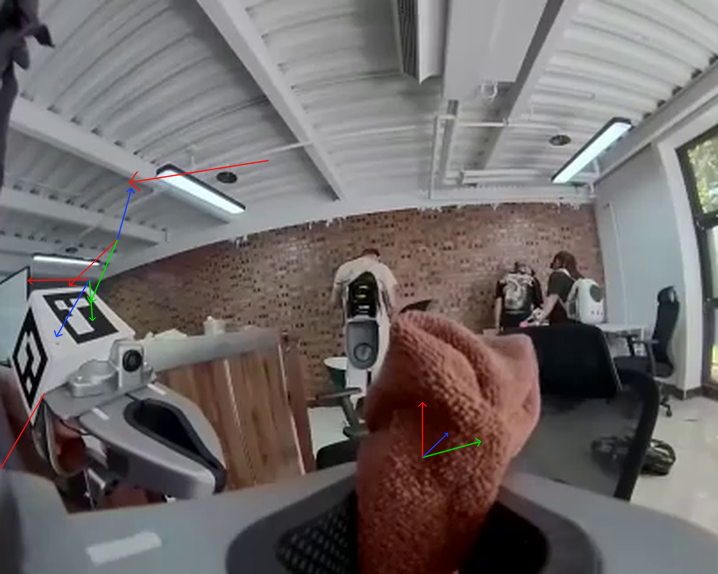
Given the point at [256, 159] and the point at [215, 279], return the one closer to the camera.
point at [256, 159]

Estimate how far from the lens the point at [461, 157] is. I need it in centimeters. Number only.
295

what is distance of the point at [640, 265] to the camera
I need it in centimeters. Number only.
201

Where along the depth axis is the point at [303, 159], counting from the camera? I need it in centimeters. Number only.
304

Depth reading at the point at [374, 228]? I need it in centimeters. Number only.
345

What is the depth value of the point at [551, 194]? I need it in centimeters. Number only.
295

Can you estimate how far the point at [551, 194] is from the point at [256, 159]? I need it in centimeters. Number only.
362

